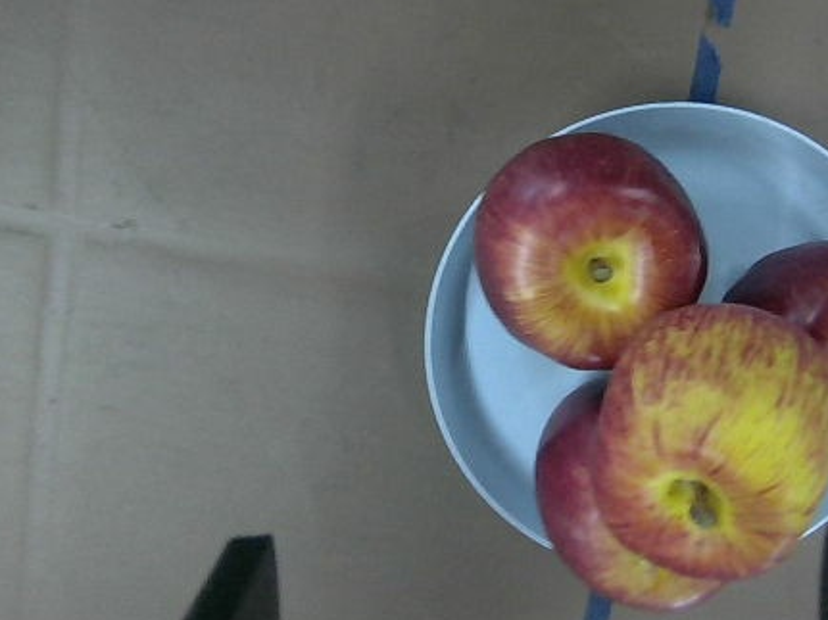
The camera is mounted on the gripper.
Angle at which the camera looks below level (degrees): 74
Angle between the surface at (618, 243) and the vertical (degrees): 84
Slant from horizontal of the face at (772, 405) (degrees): 25
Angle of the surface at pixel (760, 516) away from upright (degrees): 76
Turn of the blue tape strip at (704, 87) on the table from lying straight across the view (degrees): 85
